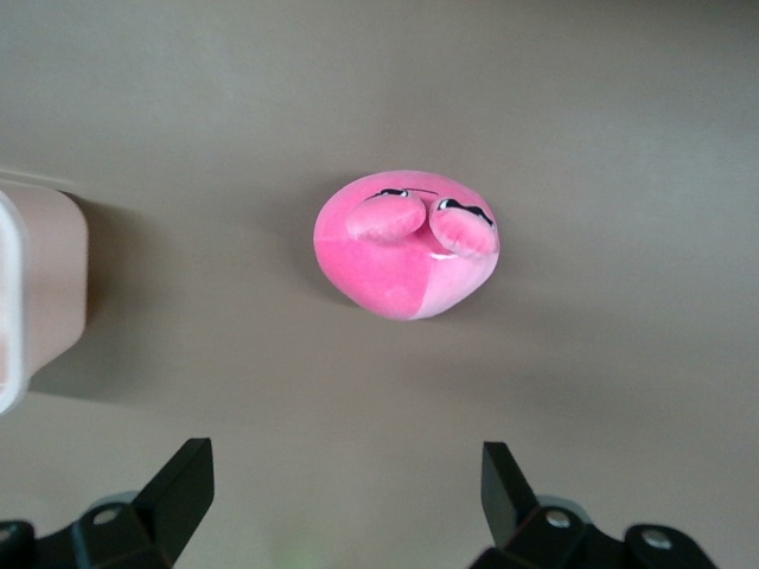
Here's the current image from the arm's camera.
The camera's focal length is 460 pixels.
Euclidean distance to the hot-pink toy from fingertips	24 centimetres.
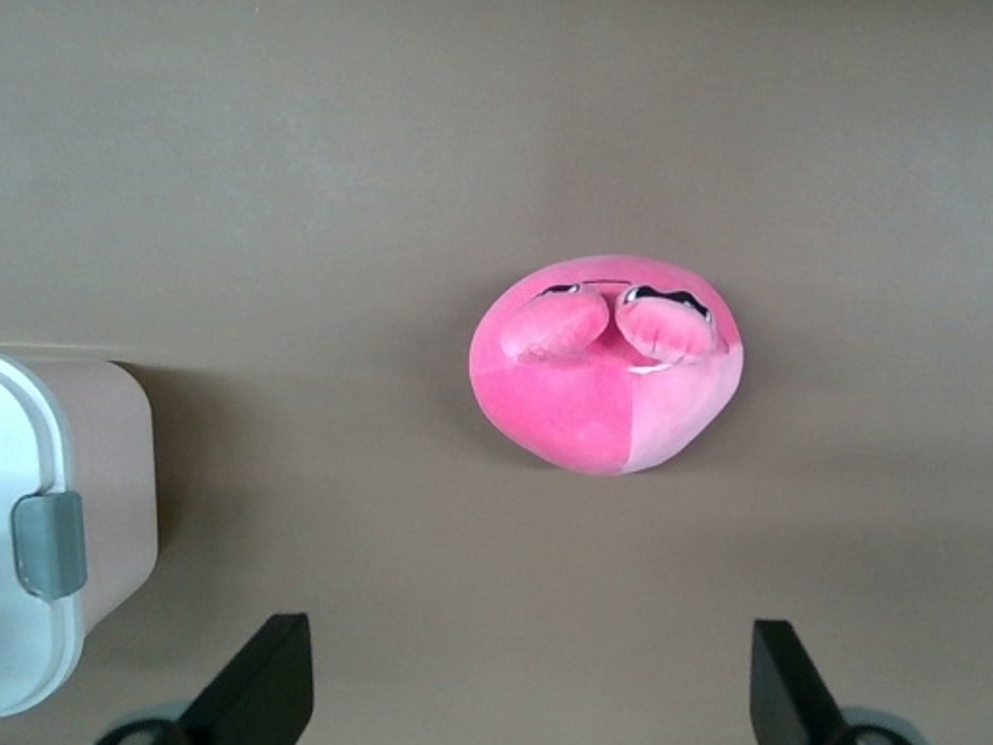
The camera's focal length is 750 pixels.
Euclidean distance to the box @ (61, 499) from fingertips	42 centimetres.
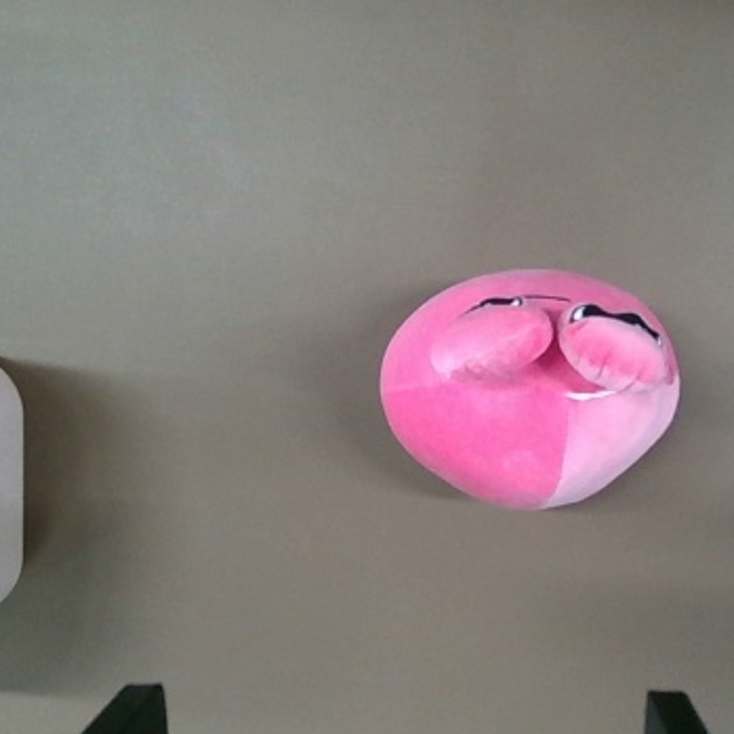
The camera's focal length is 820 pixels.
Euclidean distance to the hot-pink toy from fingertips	27 centimetres.
